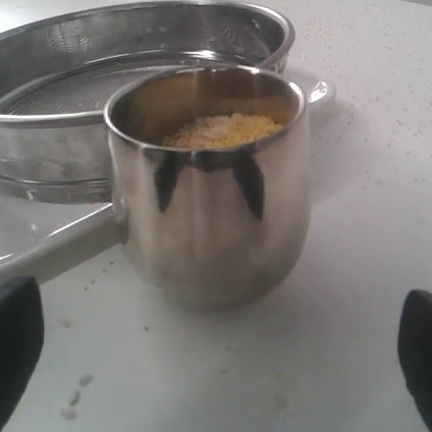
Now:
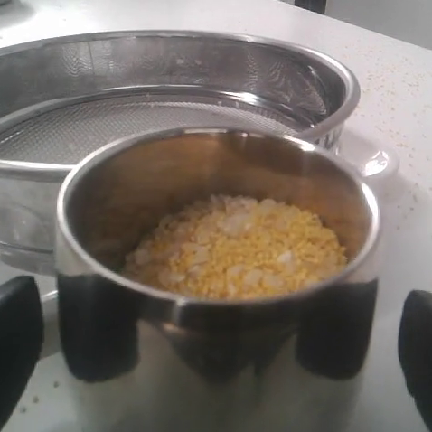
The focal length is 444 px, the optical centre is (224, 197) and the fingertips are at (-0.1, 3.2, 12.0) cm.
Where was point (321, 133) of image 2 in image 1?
[267, 66]
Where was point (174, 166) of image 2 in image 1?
[170, 98]
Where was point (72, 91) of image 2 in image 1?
[53, 69]
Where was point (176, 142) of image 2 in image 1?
[170, 80]
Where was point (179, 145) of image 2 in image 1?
[172, 82]
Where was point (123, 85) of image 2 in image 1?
[96, 58]
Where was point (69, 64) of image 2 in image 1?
[46, 45]
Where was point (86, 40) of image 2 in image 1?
[61, 21]
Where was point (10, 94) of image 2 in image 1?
[4, 76]
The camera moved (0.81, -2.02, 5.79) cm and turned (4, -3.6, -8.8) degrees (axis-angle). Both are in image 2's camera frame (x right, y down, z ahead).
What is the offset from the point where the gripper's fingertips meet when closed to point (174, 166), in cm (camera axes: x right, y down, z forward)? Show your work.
Same point in image 1: (170, 98)
Lens distortion: small
With the camera's turn undone = (170, 98) rotated by (-4, 3.6, 8.8) degrees = (212, 126)
Shift in y = 126 − 166 = -40 px
Pixels from centre = 126 − 197 = -71 px
Depth = (focal length × move down − pixels from centre × move ahead) ÷ shift = (444 × (-2.02) − (-71) × 5.79) ÷ (-40) = (-896.88 − (-411.09)) ÷ (-40) = -485.79 ÷ (-40) = 12.1 cm
Right of the camera = (x − centre x) × depth ÷ focal length = (174 − 224) × 12.1 ÷ 444 = -1.4 cm
Down from the camera = (y − centre y) × depth ÷ focal length = (166 − 197) × 12.1 ÷ 444 = -0.8 cm
Offset = (right, down, depth) − fingertips = (-1.4, -0.8, 12.1) − (-0.1, 3.2, 12.0) = (-1.3, -4.0, 0.1) cm
Between the fingers? no
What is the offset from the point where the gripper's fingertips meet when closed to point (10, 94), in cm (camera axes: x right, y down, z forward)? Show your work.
Same point in image 1: (4, 76)
Lens distortion: small
With the camera's turn undone = (4, 76) rotated by (-4, 3.6, 8.8) degrees = (59, 83)
Shift in x = 59 − 10 = 49 px
Pixels from centre = 59 − 224 = -165 px
Depth = (focal length × move right − pixels from centre × move ahead) ÷ shift = (444 × 0.81 − (-165) × 5.79) ÷ 49 = (359.64 − (-955.35)) ÷ 49 = 1314.99 ÷ 49 = 26.8 cm
Right of the camera ≈ -12.8 cm
Down from the camera ≈ -6.2 cm
Offset = (right, down, depth) − fingertips = (-12.8, -6.2, 26.8) − (-0.1, 3.2, 12.0) = (-12.7, -9.4, 14.8) cm
Between the fingers? no
